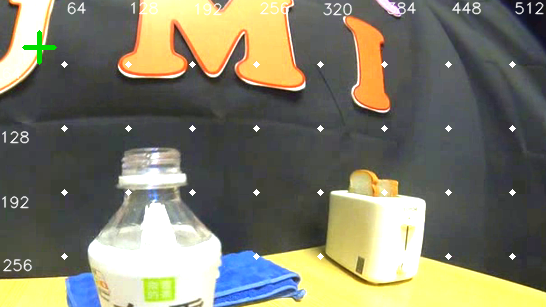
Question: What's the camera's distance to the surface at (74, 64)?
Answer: ~41.5 cm.

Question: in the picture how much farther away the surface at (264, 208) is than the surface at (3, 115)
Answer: ~24.7 cm.

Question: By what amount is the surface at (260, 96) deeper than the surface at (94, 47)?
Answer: ~15.9 cm.

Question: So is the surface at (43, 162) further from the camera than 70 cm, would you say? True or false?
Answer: False.

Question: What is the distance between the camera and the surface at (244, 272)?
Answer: ~43.0 cm.

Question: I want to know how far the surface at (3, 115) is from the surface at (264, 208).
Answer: ~55.4 cm.

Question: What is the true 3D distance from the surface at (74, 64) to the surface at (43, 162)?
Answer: ~21.4 cm.

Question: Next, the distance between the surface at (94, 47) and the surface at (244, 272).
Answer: ~53.2 cm.

